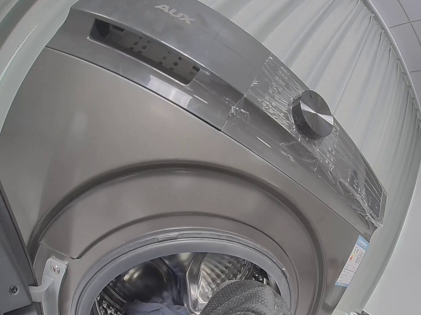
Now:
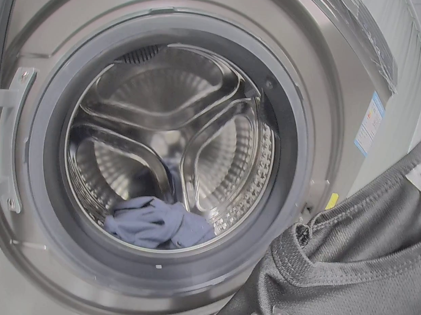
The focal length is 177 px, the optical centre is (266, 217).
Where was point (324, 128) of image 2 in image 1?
[307, 283]
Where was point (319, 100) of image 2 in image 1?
[304, 266]
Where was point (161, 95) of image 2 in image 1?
hidden
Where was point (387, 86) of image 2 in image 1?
[372, 225]
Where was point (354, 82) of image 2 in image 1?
[338, 242]
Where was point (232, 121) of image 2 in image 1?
hidden
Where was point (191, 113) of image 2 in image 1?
hidden
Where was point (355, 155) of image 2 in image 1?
[336, 291]
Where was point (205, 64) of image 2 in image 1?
hidden
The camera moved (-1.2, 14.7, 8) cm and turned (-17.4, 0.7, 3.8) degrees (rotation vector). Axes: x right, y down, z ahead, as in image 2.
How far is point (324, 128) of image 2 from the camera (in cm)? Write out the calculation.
In image 1: (307, 283)
Lens distortion: too large to triangulate
Depth: about 23.2 cm
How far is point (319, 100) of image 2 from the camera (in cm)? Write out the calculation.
In image 1: (304, 266)
Lens distortion: too large to triangulate
Depth: about 20.5 cm
